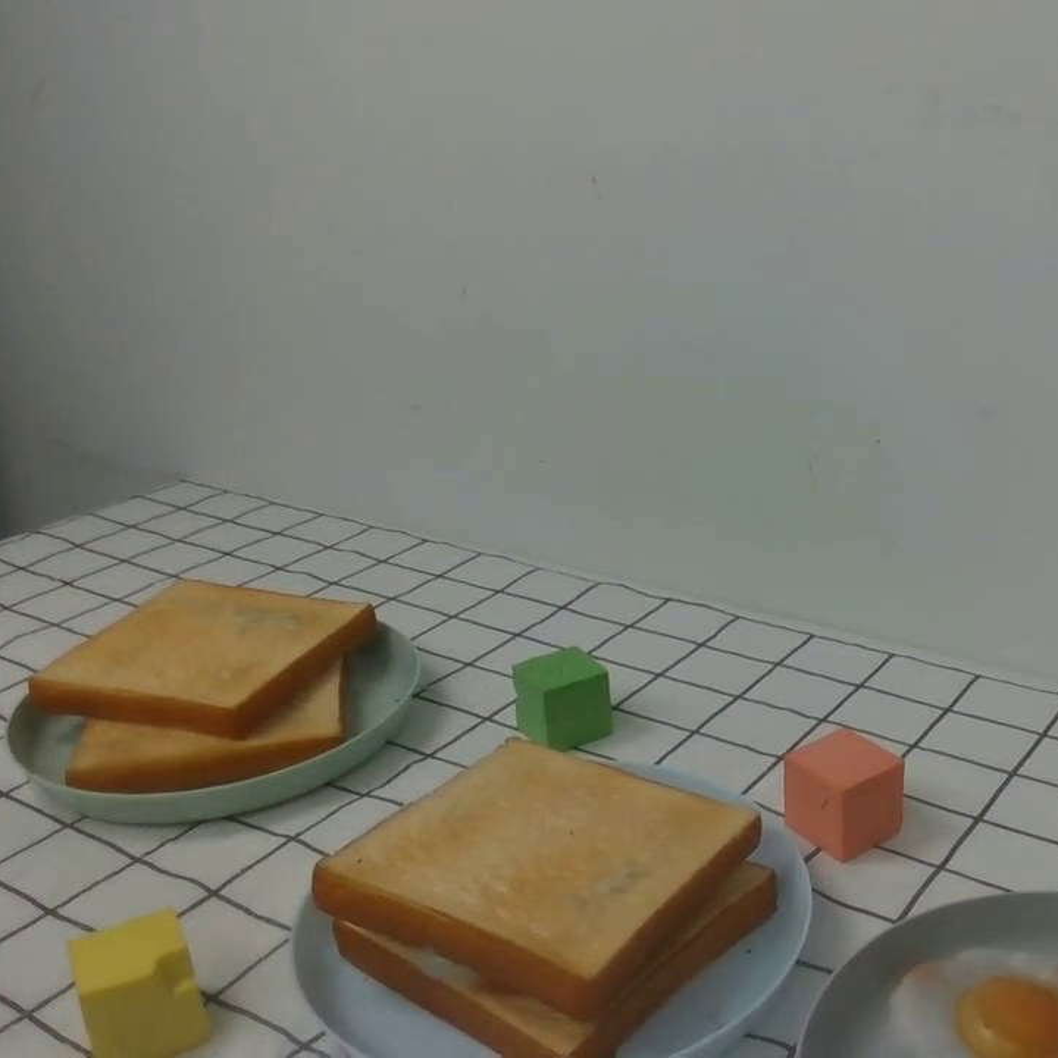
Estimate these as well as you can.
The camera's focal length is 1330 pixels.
Question: Direction check: does moving the slice to the pink block located at (839, 769) mean going left or right in the image?
Answer: right

Question: Is the pink block located at (839, 769) small enough across to fit between gripper fingers set to 3 cm? Reply YES or NO.
Answer: NO

